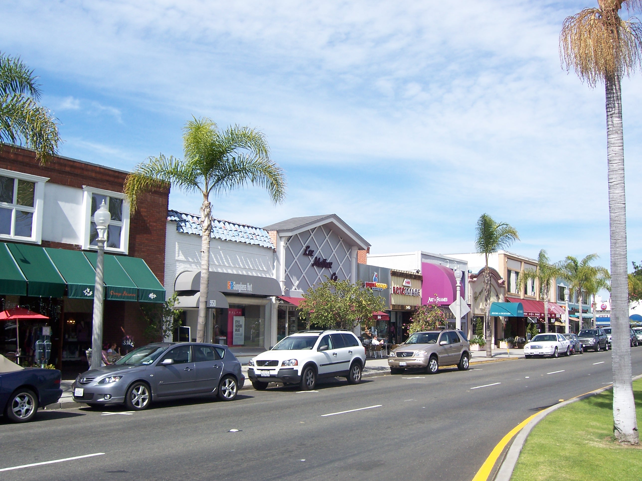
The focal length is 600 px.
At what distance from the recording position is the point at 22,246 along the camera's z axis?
58.3ft

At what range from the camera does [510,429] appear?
1102 centimetres

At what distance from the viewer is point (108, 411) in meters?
13.3

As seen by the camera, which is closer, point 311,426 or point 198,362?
point 311,426

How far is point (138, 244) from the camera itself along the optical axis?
21266 mm

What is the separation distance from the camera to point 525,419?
12.1m

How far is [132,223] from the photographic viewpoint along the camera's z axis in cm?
2119

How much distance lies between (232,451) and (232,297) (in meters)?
16.1

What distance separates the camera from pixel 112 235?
20.5 meters

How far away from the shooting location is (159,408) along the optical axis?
1352cm

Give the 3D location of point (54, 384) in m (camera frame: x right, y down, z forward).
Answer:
(-5.25, 2.85, 11.77)

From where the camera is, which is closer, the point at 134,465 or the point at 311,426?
the point at 134,465

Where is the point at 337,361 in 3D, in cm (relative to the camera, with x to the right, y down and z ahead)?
(53, 381, 1873)

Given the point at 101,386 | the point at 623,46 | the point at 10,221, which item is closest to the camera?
the point at 623,46

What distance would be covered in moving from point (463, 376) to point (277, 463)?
15991 mm

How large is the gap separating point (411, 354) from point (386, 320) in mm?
13582

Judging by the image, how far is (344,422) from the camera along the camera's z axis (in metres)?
11.6

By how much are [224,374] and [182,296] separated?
7980mm

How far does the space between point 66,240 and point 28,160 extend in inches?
108

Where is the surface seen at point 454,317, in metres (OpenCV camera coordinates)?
(9.42, 5.44, 42.12)

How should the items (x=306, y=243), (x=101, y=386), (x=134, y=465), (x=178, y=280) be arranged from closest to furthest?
(x=134, y=465) < (x=101, y=386) < (x=178, y=280) < (x=306, y=243)

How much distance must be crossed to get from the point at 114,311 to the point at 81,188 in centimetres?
447

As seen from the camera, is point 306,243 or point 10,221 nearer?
point 10,221
